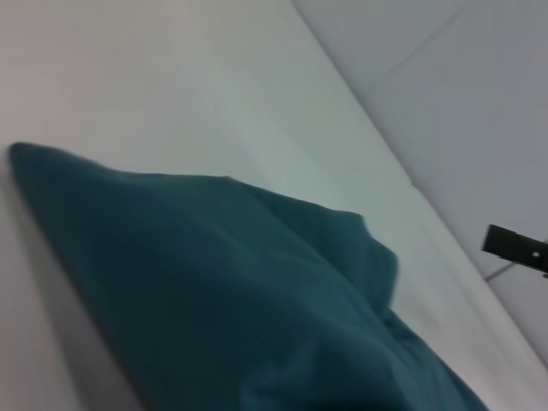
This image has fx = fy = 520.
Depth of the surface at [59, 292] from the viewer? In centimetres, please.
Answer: 21.3 cm
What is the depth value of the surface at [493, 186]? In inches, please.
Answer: 32.1 in
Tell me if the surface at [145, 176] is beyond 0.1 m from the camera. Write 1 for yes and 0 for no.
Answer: 1
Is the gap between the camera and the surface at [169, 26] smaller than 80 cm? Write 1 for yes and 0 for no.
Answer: 1
